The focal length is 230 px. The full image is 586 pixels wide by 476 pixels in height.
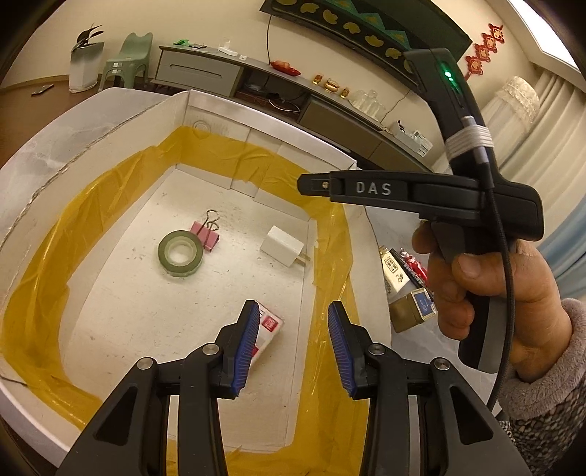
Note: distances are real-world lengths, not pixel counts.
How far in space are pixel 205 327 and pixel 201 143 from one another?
0.712ft

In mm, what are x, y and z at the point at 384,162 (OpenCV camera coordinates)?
(690, -649, 1506)

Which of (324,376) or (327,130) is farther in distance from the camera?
(327,130)

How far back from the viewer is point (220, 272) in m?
0.228

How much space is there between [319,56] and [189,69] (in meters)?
0.926

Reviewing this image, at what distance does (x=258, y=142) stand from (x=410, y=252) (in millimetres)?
373

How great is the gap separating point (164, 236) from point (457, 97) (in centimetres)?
27.7

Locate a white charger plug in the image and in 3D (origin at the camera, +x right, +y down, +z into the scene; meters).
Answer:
(281, 245), at (-0.012, -0.003, 0.249)

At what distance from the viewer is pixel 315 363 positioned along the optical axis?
0.176 metres

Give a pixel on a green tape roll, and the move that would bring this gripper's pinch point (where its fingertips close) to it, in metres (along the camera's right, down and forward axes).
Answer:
[180, 253], offset (-0.114, -0.030, 0.077)

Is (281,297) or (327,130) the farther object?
(327,130)

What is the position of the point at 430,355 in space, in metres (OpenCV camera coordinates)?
(0.230, 0.179, 0.292)

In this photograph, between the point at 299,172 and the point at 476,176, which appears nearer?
the point at 476,176

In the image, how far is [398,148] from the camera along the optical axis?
56.30 inches

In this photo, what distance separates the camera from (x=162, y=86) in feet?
3.908

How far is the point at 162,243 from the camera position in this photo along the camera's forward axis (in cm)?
20.1

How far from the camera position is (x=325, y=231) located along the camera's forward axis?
26.8 centimetres

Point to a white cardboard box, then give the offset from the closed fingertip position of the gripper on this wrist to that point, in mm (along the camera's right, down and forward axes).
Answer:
[271, 120], offset (-24, -178, 92)

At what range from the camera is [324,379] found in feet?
0.508

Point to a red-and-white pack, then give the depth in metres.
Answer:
[269, 330], 0.199 metres

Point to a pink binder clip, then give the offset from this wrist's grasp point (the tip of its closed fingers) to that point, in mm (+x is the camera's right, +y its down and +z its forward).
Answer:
(206, 234), offset (-93, -49, 101)

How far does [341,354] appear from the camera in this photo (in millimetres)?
88
